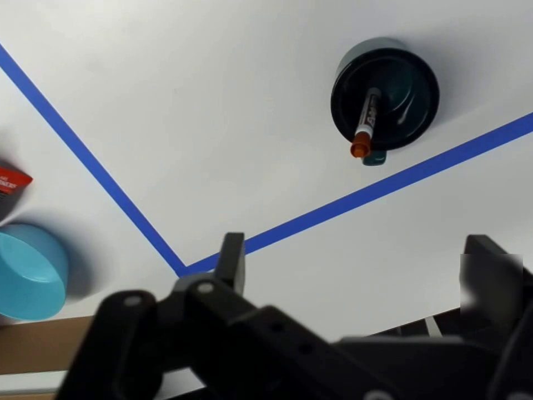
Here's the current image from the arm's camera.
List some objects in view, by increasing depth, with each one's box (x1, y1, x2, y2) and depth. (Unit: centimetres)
- orange marker: [350, 88, 381, 158]; 38.7 cm
- dark green mug: [331, 37, 439, 165]; 46.2 cm

